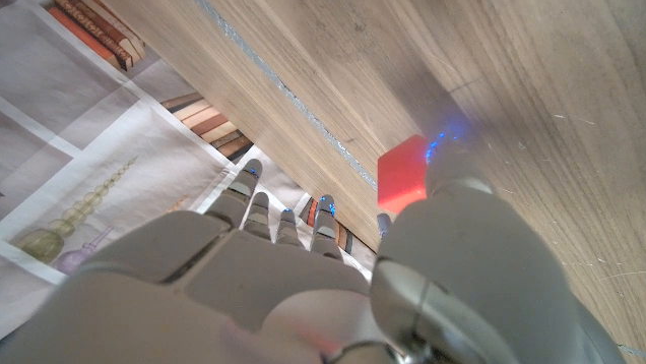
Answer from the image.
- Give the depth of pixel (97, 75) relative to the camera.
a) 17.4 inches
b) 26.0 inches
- a) 17.4 inches
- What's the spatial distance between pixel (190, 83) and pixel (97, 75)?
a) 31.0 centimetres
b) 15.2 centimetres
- b) 15.2 centimetres
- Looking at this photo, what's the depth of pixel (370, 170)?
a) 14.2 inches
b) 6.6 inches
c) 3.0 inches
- a) 14.2 inches
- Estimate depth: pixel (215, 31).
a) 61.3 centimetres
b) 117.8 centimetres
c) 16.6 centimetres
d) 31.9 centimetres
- d) 31.9 centimetres
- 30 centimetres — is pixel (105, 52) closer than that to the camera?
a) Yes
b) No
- b) No
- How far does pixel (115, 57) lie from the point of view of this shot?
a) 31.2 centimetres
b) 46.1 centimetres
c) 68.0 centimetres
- b) 46.1 centimetres
